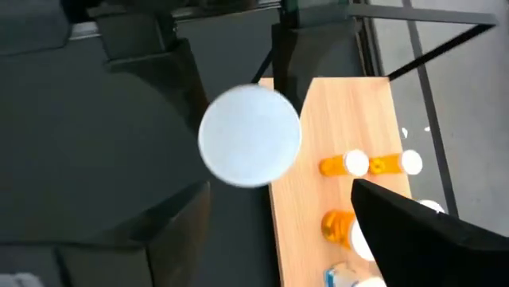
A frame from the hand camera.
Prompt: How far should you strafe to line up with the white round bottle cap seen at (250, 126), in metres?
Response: Approximately 0.013 m to the left.

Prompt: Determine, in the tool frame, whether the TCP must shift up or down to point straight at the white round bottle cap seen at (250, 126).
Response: The gripper should go up.

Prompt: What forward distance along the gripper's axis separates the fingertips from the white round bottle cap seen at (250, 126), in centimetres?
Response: About 0.9 cm along the axis.

